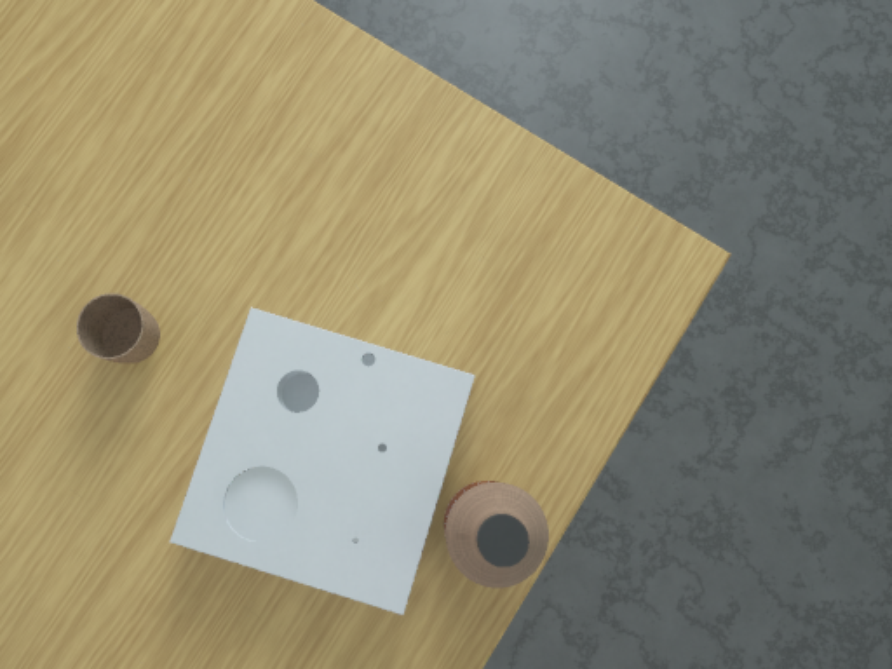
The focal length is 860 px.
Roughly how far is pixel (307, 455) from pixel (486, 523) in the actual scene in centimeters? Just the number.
17.9
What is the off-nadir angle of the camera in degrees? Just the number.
9
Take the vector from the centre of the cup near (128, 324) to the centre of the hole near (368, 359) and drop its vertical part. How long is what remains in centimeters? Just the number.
19.1
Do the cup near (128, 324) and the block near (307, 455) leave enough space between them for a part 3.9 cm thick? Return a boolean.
true
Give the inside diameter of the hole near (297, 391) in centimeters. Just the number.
3.2
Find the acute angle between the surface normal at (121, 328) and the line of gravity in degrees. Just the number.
0
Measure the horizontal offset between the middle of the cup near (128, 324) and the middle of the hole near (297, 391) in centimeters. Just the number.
14.6
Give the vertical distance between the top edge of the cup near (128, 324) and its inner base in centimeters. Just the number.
4.2
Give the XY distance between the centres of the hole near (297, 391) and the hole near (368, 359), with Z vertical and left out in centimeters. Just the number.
5.7
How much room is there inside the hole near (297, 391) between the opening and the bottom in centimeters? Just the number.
2.3
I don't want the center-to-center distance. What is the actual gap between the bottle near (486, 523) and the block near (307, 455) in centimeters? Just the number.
0.9
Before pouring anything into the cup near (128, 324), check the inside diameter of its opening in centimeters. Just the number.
4.6
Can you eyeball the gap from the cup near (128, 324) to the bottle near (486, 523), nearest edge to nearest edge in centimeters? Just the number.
25.7
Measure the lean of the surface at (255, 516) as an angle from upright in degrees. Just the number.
90
